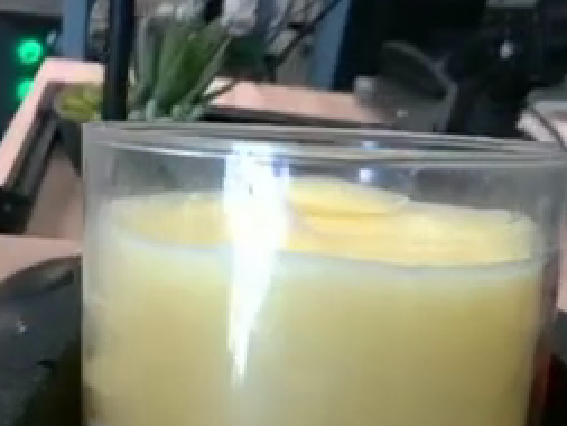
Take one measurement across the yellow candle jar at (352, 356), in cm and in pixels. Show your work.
Real size ~ 5.1 cm
Edges: (81, 356), (547, 356)
Size in the image = 547 - 81 = 466 px
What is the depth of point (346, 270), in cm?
6.7
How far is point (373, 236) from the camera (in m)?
0.068
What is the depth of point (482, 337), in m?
0.071
